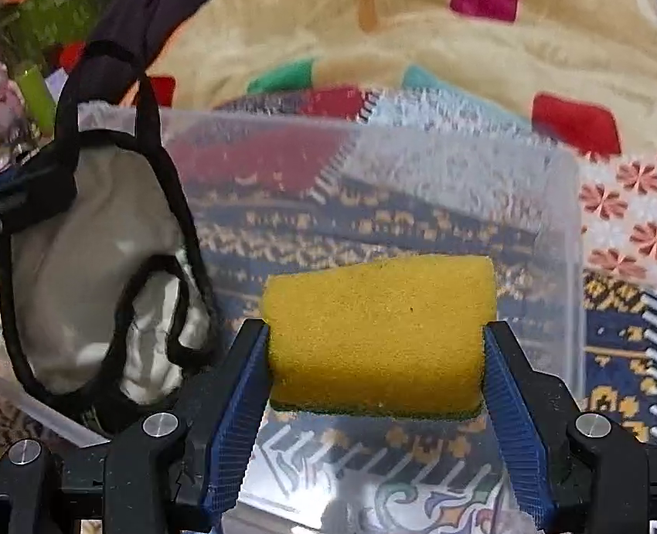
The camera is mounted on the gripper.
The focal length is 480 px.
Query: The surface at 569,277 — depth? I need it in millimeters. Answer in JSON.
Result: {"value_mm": 133}
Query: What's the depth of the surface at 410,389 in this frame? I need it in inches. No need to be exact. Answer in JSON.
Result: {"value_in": 4}
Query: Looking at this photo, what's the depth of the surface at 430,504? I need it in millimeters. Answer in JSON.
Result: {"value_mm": 162}
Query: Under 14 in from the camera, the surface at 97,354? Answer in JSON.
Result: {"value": true}
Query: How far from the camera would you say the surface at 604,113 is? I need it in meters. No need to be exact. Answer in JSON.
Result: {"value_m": 0.39}
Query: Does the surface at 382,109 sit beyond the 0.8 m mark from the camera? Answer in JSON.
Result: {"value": false}
